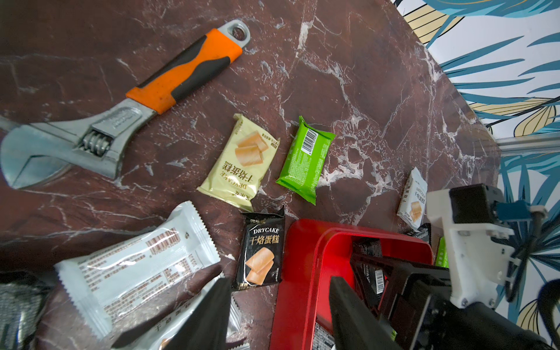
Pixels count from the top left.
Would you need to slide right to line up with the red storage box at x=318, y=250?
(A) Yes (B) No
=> A
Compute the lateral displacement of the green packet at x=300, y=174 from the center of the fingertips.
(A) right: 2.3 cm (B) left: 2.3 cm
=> A
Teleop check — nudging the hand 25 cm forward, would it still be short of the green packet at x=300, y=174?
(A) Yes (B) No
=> B
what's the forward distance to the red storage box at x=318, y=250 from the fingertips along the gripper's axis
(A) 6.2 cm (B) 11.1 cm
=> A
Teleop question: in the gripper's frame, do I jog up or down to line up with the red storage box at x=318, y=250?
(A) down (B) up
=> A
